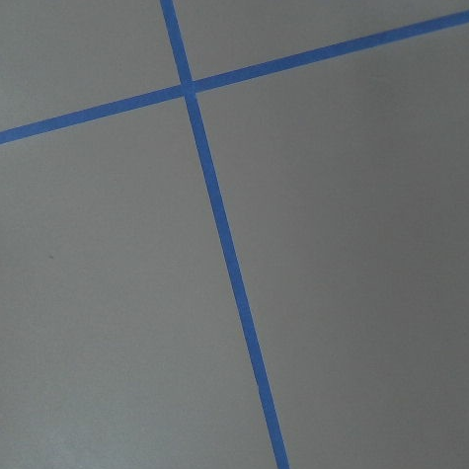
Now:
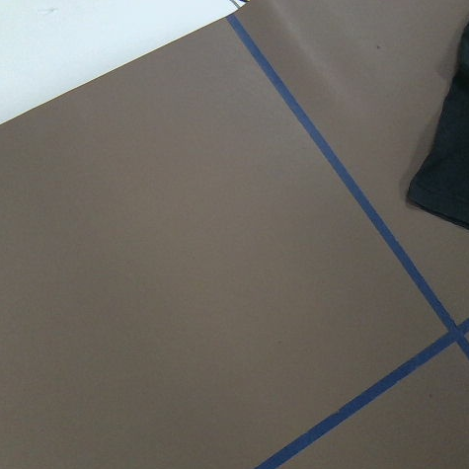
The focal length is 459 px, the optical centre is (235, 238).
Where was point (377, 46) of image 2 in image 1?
out of view
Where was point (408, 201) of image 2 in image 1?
out of view
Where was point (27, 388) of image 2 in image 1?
out of view
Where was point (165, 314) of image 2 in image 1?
out of view
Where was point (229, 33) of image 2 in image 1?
out of view
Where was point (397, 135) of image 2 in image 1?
out of view
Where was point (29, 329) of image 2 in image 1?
out of view
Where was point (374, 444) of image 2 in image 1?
out of view
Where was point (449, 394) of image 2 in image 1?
out of view
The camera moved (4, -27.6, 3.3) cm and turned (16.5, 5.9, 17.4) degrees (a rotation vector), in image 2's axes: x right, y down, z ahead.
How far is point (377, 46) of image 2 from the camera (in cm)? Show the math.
Match in image 1: out of view, so can't triangulate
Estimated depth ≈ 50.0 cm
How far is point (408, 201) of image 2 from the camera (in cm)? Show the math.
Match in image 1: out of view, so can't triangulate
Estimated depth ≈ 45.5 cm
